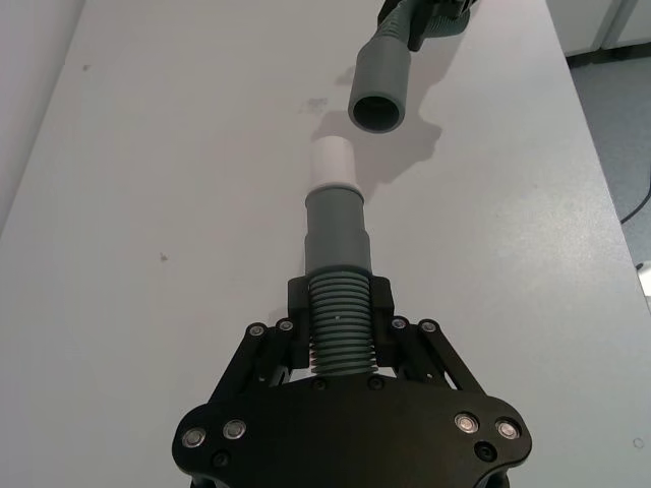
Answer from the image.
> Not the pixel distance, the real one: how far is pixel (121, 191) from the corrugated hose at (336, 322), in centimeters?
26.7cm
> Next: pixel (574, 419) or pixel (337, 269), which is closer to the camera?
Pixel (337, 269)
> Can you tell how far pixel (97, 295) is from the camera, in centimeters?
28.4cm
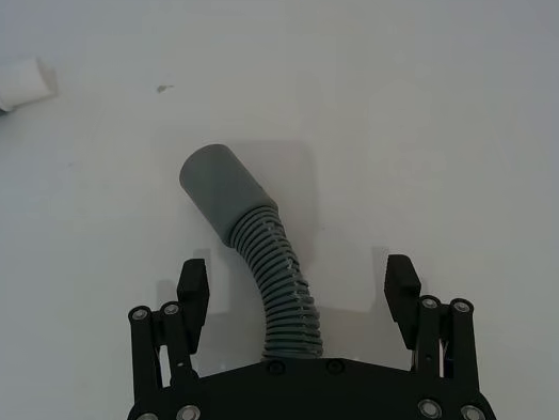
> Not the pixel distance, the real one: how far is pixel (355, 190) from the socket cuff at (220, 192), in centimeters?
6.4cm
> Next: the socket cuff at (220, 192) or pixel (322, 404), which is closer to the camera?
Pixel (322, 404)
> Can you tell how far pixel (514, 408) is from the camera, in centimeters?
15.1cm
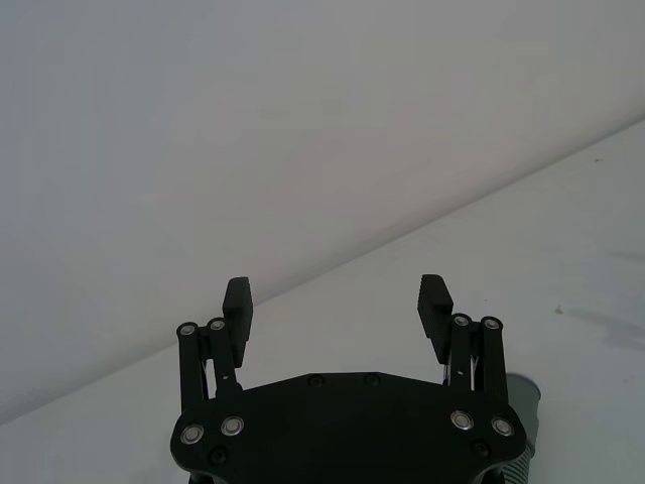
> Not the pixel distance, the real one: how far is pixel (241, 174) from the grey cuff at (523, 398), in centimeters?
23.6cm
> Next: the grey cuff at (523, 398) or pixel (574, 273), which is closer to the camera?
The grey cuff at (523, 398)
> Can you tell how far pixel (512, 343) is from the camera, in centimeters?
25.7cm
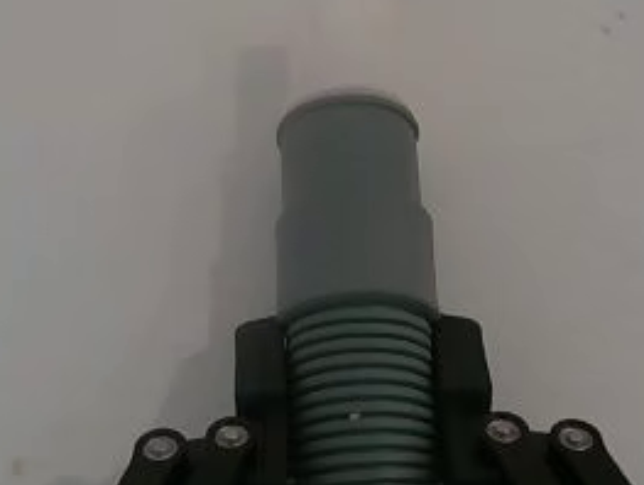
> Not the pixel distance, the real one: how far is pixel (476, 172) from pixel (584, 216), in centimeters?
2.2cm
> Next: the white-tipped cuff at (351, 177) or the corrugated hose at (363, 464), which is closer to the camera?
The corrugated hose
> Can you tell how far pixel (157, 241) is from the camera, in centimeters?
19.6cm
